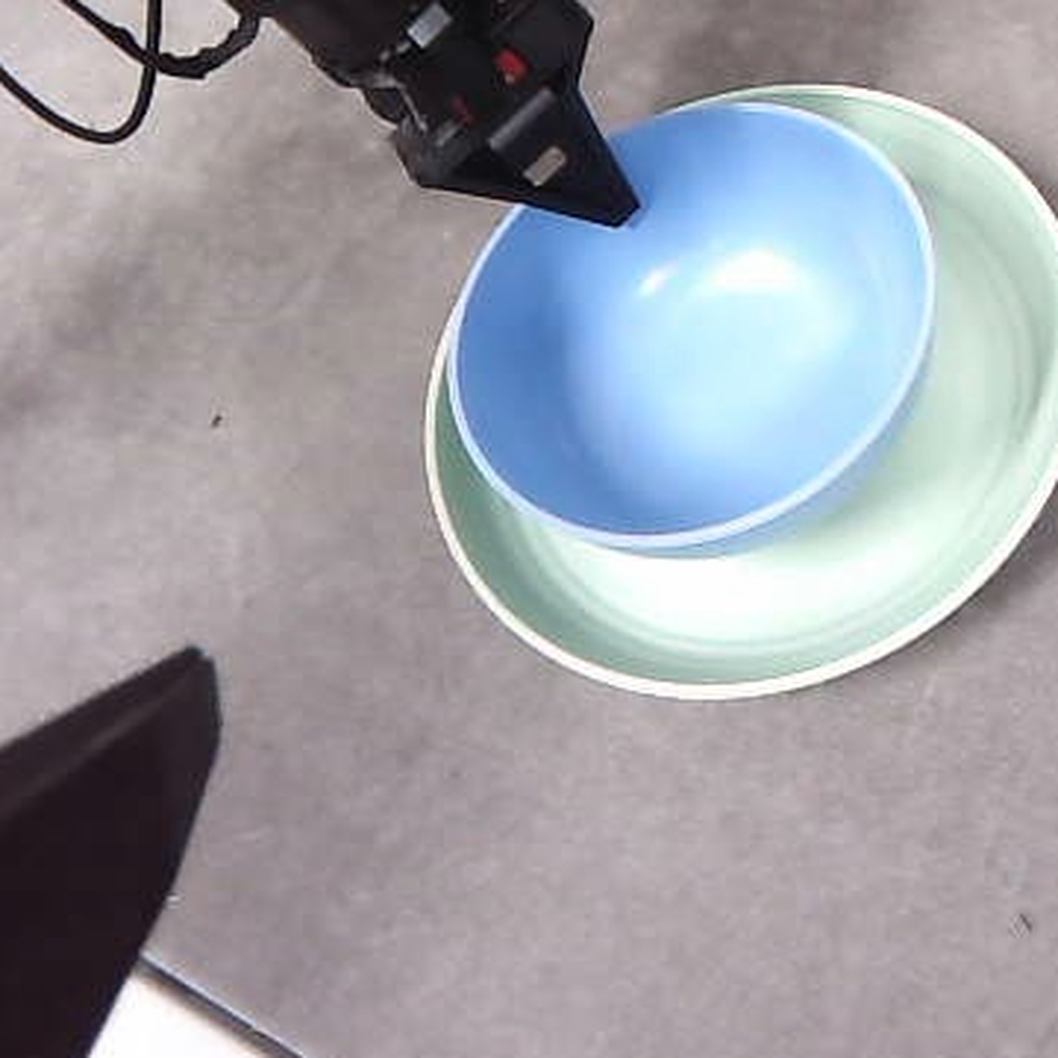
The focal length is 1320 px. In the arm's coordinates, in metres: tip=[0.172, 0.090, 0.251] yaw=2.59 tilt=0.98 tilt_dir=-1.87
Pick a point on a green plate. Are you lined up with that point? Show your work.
Green plate: pixel (800, 609)
Going straight down, the gripper lands at: (1047, 1008)
Error right in the image ≈ -0.052 m
Error up in the image ≈ 0.100 m
Image right, in the arm's axes = (cos(yaw), sin(yaw)) = (cos(2.59), sin(2.59)) = (-0.852, 0.524)
Image up, in the arm's axes = (-sin(yaw), cos(yaw)) = (-0.524, -0.852)
Move = error right × image right + error up × image up = -0.052 × (-0.852, 0.524) + 0.100 × (-0.524, -0.852) = (-0.008, -0.112) m
New position = tip + move = (0.172, 0.090) + (-0.008, -0.112) = (0.164, -0.022) m
Distance to move = √((-0.008)² + (-0.112)²) = 0.112 m
Lined up (within 0.02 m)? 0.112 ≥ 0.02, so no
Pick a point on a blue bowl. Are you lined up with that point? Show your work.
Blue bowl: pixel (674, 386)
Going straight down, the gripper lands at: (1047, 1008)
Error right in the image ≈ -0.089 m
Error up in the image ≈ 0.175 m
Image right, in the arm's axes = (cos(yaw), sin(yaw)) = (cos(2.59), sin(2.59)) = (-0.852, 0.524)
Image up, in the arm's axes = (-sin(yaw), cos(yaw)) = (-0.524, -0.852)
Move = error right × image right + error up × image up = -0.089 × (-0.852, 0.524) + 0.175 × (-0.524, -0.852) = (-0.016, -0.196) m
New position = tip + move = (0.172, 0.090) + (-0.016, -0.196) = (0.156, -0.106) m
Distance to move = √((-0.016)² + (-0.196)²) = 0.197 m
Lined up (within 0.02 m)? 0.197 ≥ 0.02, so no
